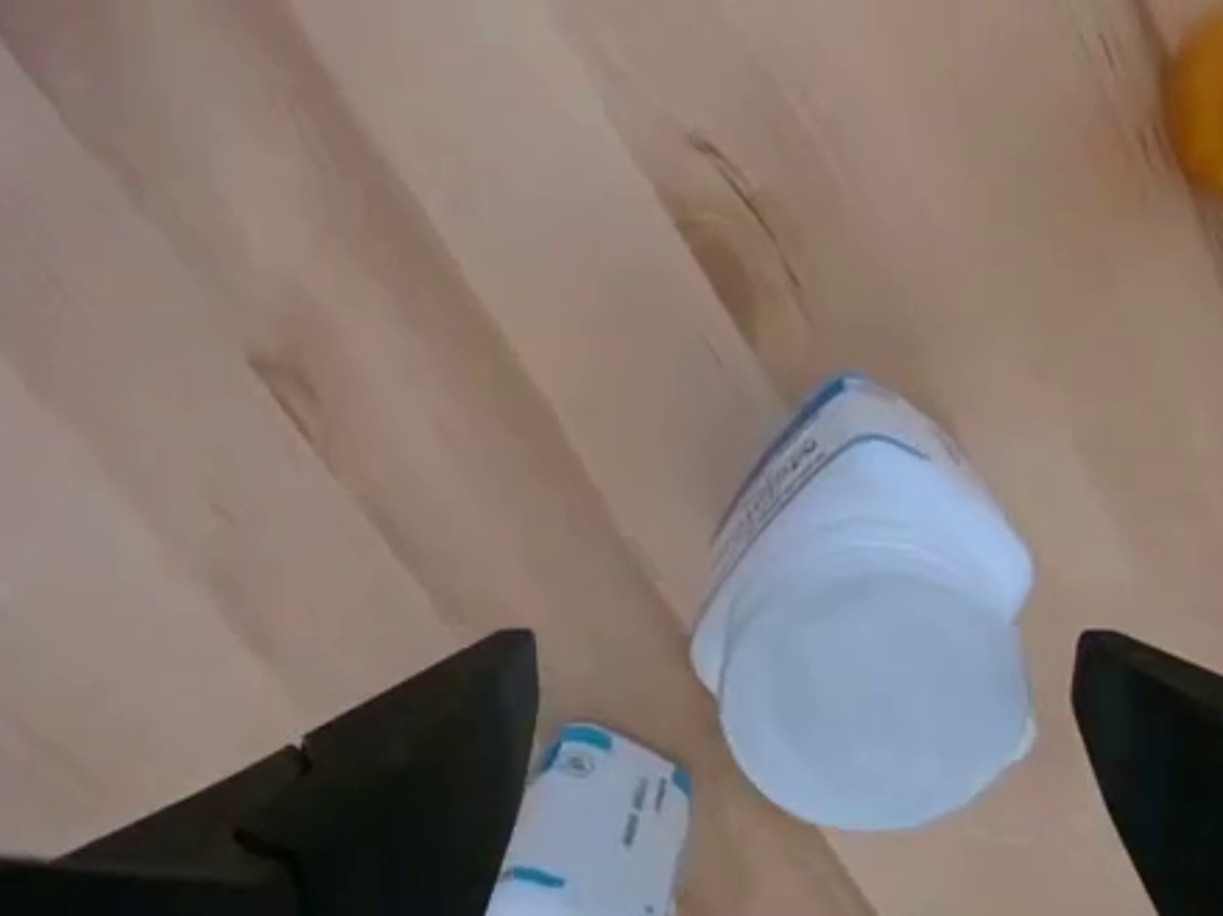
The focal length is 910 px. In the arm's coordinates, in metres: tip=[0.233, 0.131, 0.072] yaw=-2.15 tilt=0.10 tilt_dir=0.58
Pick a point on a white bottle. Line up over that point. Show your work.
White bottle: pixel (875, 657)
Going straight down, the gripper lands at: (819, 636)
Gap right in the picture ≈ 0.007 m
Gap up in the picture ≈ -0.003 m
Picture right, in the arm's axes = (cos(yaw), sin(yaw)) = (cos(-2.15), sin(-2.15)) = (-0.547, -0.837)
Picture up, in the arm's axes = (-sin(yaw), cos(yaw)) = (0.837, -0.547)
Move = gap right × picture right + gap up × picture up = 0.007 × (-0.547, -0.837) + (-0.003) × (0.837, -0.547) = (-0.006, -0.004) m
New position = tip + move = (0.233, 0.131) + (-0.006, -0.004) = (0.227, 0.127) m
Length of the move = √((-0.006)² + (-0.004)²) = 0.007 m
Lined up before moving (within 0.02 m)? 0.007 < 0.02, so yes
